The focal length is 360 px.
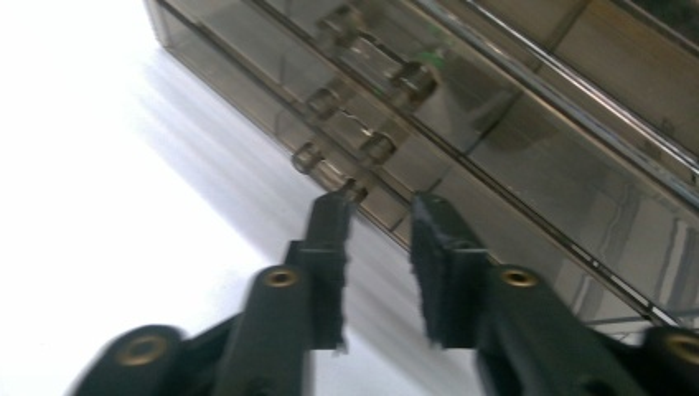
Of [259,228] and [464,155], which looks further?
[259,228]

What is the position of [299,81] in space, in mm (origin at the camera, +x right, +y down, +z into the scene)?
(-18, -43, 132)

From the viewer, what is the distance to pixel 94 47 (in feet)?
0.58

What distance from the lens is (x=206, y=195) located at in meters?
0.16

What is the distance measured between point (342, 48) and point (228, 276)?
0.332 feet

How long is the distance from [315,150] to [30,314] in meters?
0.12

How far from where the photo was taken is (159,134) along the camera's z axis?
166 millimetres

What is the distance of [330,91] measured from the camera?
125 millimetres

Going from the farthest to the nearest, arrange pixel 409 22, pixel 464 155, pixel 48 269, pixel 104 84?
pixel 104 84 > pixel 48 269 > pixel 464 155 > pixel 409 22

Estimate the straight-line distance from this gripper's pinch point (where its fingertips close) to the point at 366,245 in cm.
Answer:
5.5

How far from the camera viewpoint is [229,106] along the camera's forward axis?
18.0 centimetres

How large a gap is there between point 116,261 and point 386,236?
113 mm

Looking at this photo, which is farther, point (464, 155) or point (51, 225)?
point (51, 225)

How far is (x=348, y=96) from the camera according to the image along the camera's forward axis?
12.1 centimetres

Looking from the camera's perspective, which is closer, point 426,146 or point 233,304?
point 426,146

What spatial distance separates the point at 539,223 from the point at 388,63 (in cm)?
6.7

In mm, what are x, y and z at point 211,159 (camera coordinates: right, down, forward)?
(-64, -18, 166)

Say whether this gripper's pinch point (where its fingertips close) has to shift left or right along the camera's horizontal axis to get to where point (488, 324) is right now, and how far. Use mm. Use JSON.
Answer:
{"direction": "right", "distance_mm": 17}

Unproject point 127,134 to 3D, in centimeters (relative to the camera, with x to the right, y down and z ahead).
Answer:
(-10.1, -2.9, 16.3)

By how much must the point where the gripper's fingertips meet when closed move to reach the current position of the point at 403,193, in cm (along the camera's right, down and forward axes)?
(1.2, -0.8, 2.7)

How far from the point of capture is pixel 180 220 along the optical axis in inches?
6.01

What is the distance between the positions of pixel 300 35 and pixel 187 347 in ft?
0.32

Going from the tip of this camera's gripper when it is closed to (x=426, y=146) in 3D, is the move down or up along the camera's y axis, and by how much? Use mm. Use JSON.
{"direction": "up", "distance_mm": 23}

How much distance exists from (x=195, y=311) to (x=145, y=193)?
56mm

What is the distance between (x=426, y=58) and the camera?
0.09 metres

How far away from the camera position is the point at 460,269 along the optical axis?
7.2 cm

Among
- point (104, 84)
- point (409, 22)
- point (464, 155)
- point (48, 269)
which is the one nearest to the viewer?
point (409, 22)
